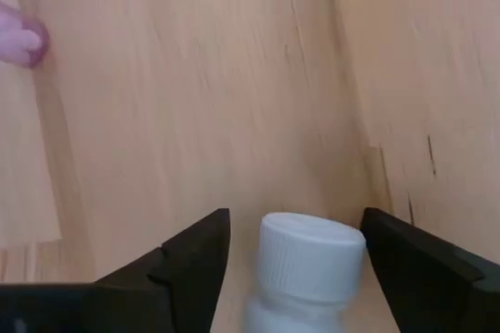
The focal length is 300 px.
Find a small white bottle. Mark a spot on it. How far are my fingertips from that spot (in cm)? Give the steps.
Where the fingertips would meet: pixel (300, 220), depth ≈ 10.9 cm
Small white bottle: pixel (310, 248), depth ≈ 8.6 cm
Ahead = object depth − fingertip depth = 8.6 − 10.9 = -2.3 cm
Right of the fingertips ≈ 0.1 cm
Down from the fingertips ≈ 0.4 cm
Distance = √(ahead² + right² + down²) = √((-2.3)² + 0.1² + 0.4²) = 2.3 cm
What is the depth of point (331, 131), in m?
0.112
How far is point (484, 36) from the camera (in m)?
0.101
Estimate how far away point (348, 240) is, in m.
0.089
